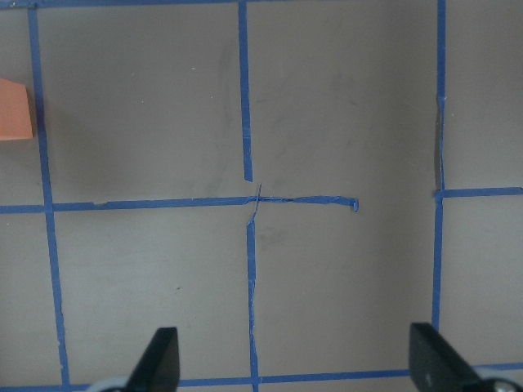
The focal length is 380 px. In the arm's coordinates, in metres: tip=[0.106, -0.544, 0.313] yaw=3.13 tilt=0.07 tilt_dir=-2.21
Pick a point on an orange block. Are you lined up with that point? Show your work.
Orange block: pixel (15, 118)
Going straight down, the gripper lands at: (265, 231)
Offset right in the picture: about -0.275 m
Offset up in the picture: about 0.139 m
Picture right, in the arm's axes = (cos(yaw), sin(yaw)) = (cos(3.13), sin(3.13)) = (-1.000, 0.012)
Picture up, in the arm's axes = (-sin(yaw), cos(yaw)) = (-0.012, -1.000)
Move = offset right * picture right + offset up * picture up = -0.275 * (-1.000, 0.012) + 0.139 * (-0.012, -1.000) = (0.273, -0.142) m
Goal = tip + move = (0.106, -0.544) + (0.273, -0.142) = (0.379, -0.686) m
Length of the move = sqrt(0.273^2 + (-0.142)^2) = 0.308 m
Lined up (within 0.02 m)? 0.308 >= 0.02, so no
